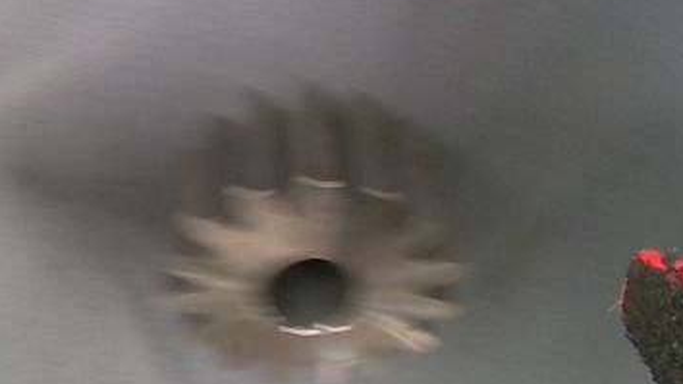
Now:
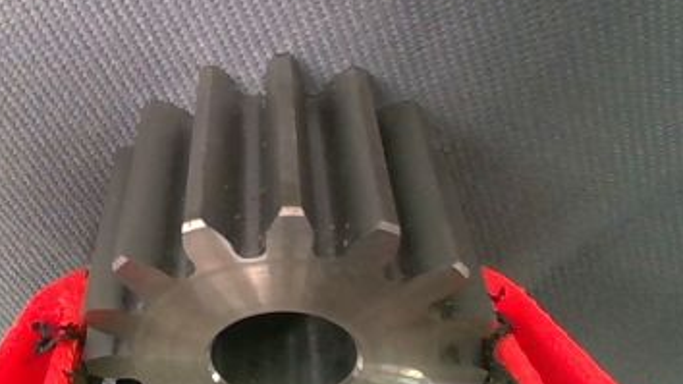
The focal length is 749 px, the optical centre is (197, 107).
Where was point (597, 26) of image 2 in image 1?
[539, 61]
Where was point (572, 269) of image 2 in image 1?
[531, 249]
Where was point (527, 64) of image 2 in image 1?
[490, 89]
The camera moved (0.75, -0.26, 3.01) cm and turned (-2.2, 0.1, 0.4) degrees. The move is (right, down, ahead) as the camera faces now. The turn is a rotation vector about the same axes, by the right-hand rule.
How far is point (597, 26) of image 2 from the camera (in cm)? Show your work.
Same point in image 1: (539, 61)
Lens distortion: small
With the camera's turn undone = (539, 61) rotated by (2.2, -0.1, -0.4) degrees = (538, 30)
Shift in x = 538 - 597 = -59 px
Pixels from centre = 538 - 197 = 341 px
Depth = (focal length · move right - pixels from centre · move ahead) / shift = (749 · 0.75 - 341 · 3.01) / (-59) = (561.75 - 1026.41) / (-59) = -464.66 / (-59) = 7.9 cm
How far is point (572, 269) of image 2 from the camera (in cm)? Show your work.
Same point in image 1: (531, 249)
Lens distortion: small
With the camera's turn undone = (531, 249) rotated by (2.2, -0.1, -0.4) degrees = (528, 217)
Shift in y = 217 - 269 = -52 px
Pixels from centre = 217 - 107 = 110 px
Depth = (focal length · move down - pixels from centre · move ahead) / shift = (749 · (-0.26) - 110 · 3.01) / (-52) = (-194.74 - 331.1) / (-52) = -525.84 / (-52) = 10.1 cm
